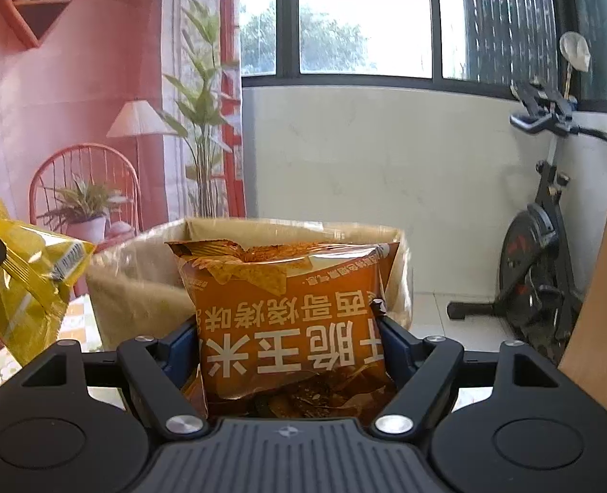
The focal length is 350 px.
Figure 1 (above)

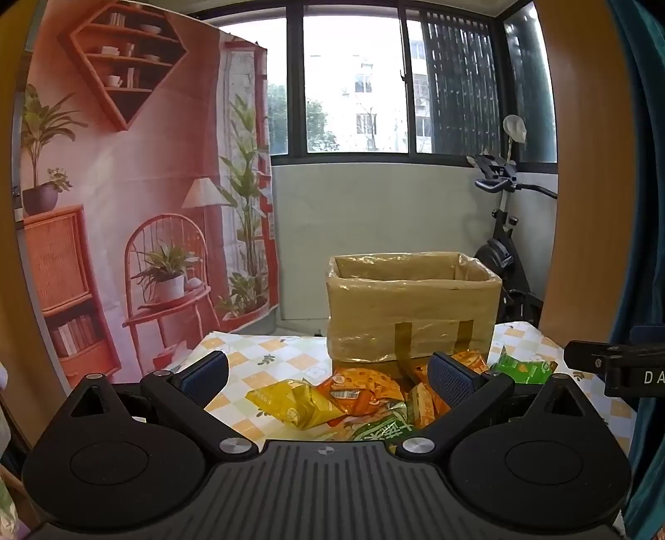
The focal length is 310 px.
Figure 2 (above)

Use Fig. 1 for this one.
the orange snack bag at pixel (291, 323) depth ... 117 millimetres.
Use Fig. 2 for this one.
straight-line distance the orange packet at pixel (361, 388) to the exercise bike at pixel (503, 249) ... 1389 millimetres.
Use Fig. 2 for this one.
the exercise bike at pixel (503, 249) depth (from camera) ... 1455 millimetres.
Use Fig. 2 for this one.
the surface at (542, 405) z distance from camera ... 66 millimetres.
